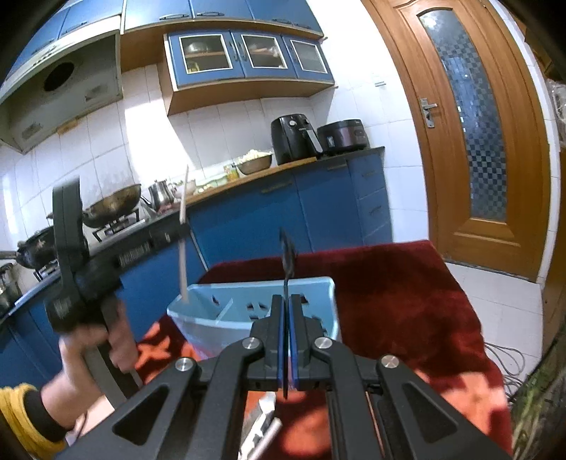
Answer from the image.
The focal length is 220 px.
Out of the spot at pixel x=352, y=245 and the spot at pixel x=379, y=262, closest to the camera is the spot at pixel x=379, y=262.
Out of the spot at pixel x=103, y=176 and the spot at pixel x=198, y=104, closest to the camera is the spot at pixel x=103, y=176.
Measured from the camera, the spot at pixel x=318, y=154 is 1.054 m away.
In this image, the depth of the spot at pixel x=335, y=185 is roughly 1.032 m.
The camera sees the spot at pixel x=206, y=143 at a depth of 1.105 m.
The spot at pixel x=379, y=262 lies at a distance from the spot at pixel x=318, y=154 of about 0.842 m.
